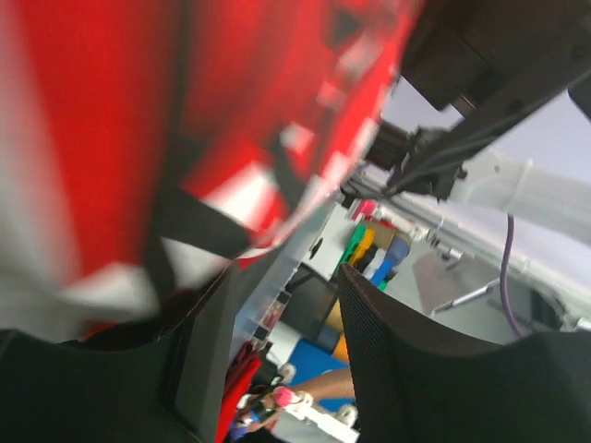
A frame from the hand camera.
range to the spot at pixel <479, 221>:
32 inches.
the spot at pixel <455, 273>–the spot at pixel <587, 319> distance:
11 inches.
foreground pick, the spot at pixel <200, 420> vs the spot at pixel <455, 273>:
The spot at pixel <200, 420>.
